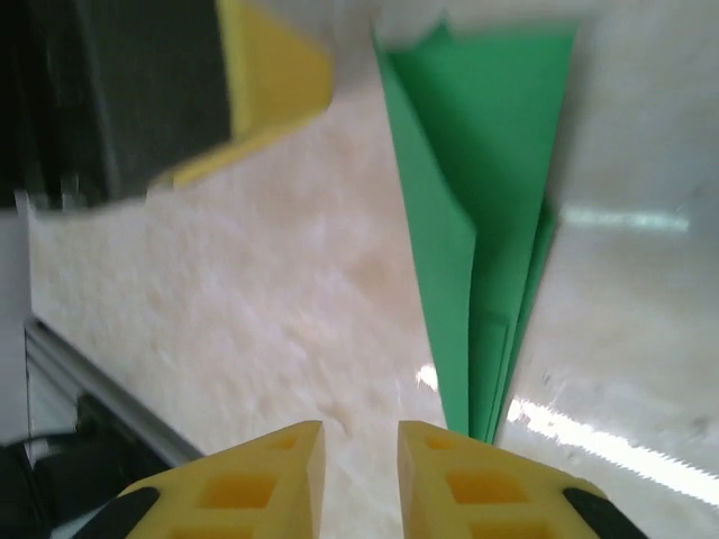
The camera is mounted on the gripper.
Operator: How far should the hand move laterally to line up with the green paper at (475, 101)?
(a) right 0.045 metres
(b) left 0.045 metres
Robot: (a) right 0.045 metres
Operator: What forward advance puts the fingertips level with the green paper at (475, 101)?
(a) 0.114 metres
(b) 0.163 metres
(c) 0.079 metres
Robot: (a) 0.114 metres
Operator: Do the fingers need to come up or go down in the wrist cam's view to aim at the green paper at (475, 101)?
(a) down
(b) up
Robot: (b) up
